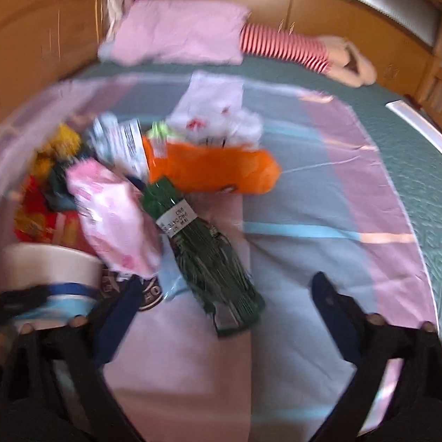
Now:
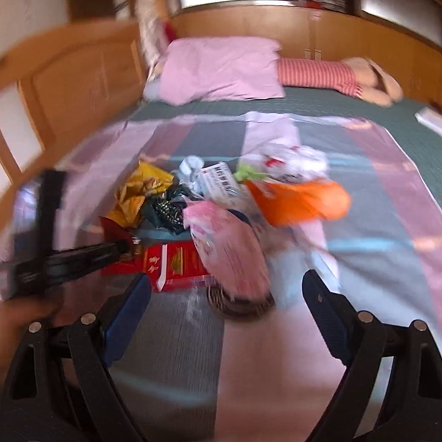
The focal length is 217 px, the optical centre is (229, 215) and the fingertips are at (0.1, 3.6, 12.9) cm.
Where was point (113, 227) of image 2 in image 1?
[27, 194]
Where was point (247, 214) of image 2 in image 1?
[146, 180]
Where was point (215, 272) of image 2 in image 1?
[98, 245]
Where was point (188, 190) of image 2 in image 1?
[94, 153]
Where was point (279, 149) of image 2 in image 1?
[208, 110]
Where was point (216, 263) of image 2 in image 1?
[98, 233]
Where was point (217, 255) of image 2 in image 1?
[97, 224]
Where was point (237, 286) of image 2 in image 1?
[120, 262]
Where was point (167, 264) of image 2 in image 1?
[62, 236]
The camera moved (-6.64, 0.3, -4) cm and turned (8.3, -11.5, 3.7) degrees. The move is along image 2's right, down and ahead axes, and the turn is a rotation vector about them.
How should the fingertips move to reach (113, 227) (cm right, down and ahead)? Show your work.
Same point in image 1: (27, 194)
Lens distortion: too large to triangulate
Depth ≈ 25.9 cm
Right of the camera ≈ -15.5 cm
Down from the camera ≈ 1.5 cm
Offset = (right, down, depth) - fingertips = (-15.5, 1.5, 25.9) - (0.1, 3.6, 12.9) = (-15.6, -2.1, 13.0) cm
Between the fingers? no
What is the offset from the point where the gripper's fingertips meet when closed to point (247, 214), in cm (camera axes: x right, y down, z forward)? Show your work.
Same point in image 1: (146, 180)
Lens distortion: too large to triangulate
Depth ≈ 27.4 cm
Right of the camera = (x - centre x) · depth / focal length = (247 - 229) · 27.4 / 217 = 2.3 cm
Down from the camera = (y - centre y) · depth / focal length = (214 - 215) · 27.4 / 217 = -0.1 cm
Offset = (right, down, depth) - fingertips = (2.3, -0.1, 27.4) - (0.1, 3.6, 12.9) = (2.2, -3.7, 14.5) cm
Between the fingers? no
